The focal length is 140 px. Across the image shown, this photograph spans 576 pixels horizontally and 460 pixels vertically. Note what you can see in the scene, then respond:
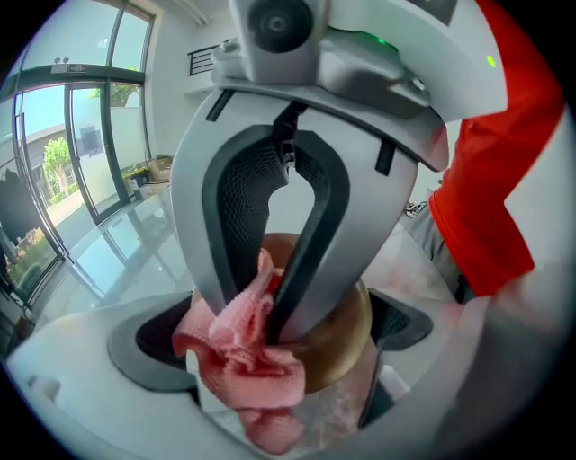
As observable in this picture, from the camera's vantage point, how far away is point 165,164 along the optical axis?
7.020ft
